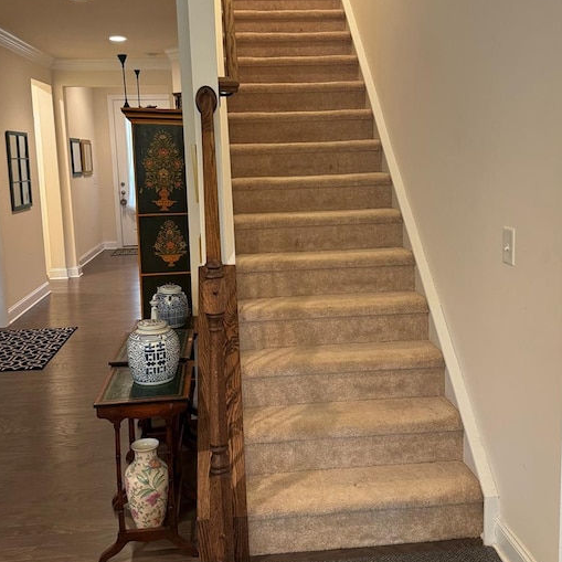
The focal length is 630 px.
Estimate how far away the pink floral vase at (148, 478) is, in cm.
226.2
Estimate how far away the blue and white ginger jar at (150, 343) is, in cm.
236.7
